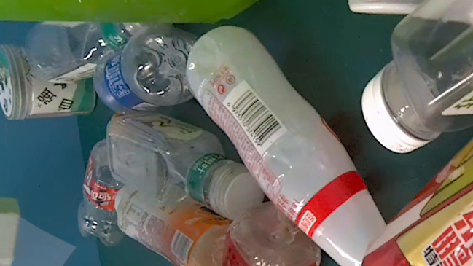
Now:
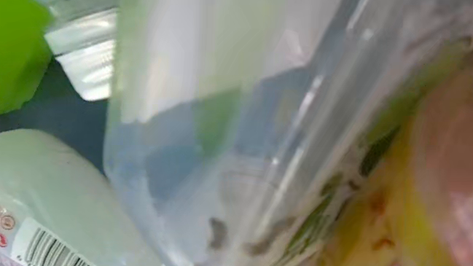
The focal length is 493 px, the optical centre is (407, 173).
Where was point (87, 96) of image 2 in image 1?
[359, 8]
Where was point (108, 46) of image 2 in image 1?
out of view
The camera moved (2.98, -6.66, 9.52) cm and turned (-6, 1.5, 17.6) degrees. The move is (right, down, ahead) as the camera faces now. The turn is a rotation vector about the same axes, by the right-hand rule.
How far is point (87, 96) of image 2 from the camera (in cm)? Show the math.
Match in image 1: (359, 8)
Lens distortion: small, but non-square pixels can throw off triangulation
Depth by eye ≈ 13.5 cm
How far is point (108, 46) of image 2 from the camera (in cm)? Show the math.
Match in image 1: out of view, so can't triangulate
Depth by eye ≈ 12.5 cm
